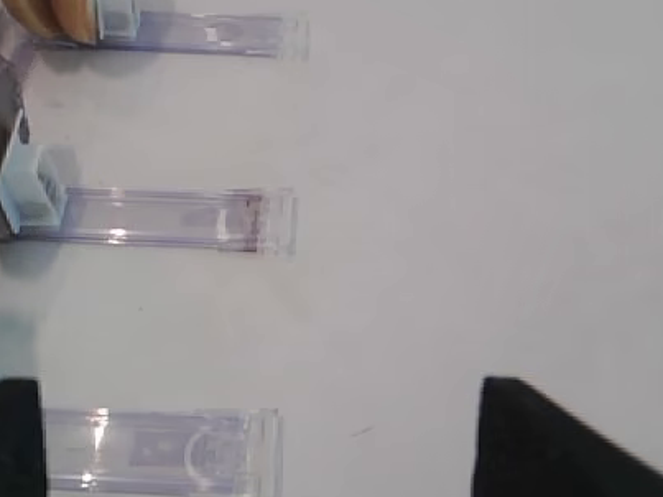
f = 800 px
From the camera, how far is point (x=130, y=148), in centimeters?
Roughly 43.6 centimeters from the viewpoint.
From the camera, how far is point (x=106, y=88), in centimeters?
Roughly 46.5 centimeters from the viewpoint.
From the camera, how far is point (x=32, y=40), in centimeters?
Roughly 48.8 centimeters from the viewpoint.
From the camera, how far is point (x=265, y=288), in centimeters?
Roughly 38.5 centimeters from the viewpoint.
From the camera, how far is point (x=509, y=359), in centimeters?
Roughly 36.9 centimeters from the viewpoint.
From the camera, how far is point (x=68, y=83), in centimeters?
Roughly 46.7 centimeters from the viewpoint.
